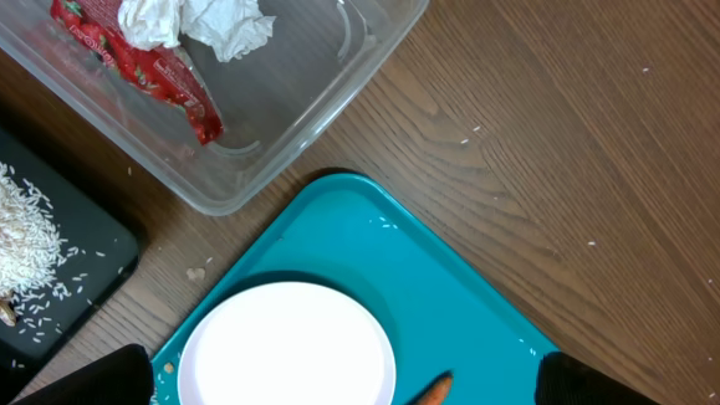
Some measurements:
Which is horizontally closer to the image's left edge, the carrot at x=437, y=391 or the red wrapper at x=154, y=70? The red wrapper
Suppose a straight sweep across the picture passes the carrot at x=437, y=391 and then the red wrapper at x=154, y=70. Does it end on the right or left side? Left
